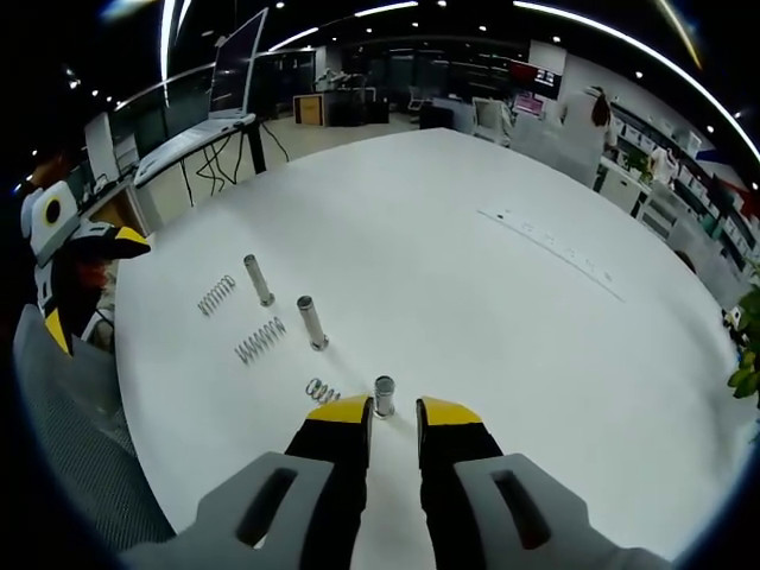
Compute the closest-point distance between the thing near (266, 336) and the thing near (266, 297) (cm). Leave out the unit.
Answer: 2
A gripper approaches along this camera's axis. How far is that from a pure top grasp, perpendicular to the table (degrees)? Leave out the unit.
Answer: 43
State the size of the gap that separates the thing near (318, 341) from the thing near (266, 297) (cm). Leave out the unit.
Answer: 7
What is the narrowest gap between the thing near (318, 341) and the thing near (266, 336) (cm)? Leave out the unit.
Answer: 3
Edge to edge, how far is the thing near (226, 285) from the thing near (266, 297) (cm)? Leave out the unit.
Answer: 5
